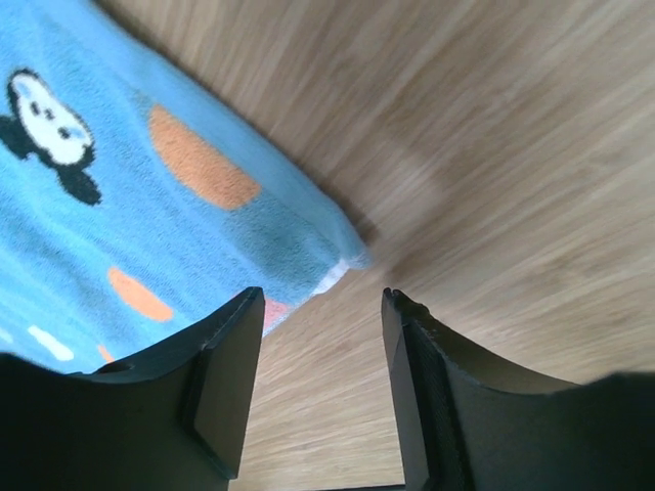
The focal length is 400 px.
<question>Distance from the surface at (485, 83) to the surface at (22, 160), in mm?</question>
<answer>Around 201 mm, point to point.</answer>
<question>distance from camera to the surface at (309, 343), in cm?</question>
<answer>Looks like 20.3 cm.</answer>
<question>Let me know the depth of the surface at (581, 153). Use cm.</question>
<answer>Depth: 9.7 cm.</answer>
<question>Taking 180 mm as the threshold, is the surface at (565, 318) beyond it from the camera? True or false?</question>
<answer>false</answer>
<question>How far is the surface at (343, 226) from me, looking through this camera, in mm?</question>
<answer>The surface at (343, 226) sits about 138 mm away.</answer>
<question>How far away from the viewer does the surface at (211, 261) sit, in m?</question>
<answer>0.180 m, roughly.</answer>
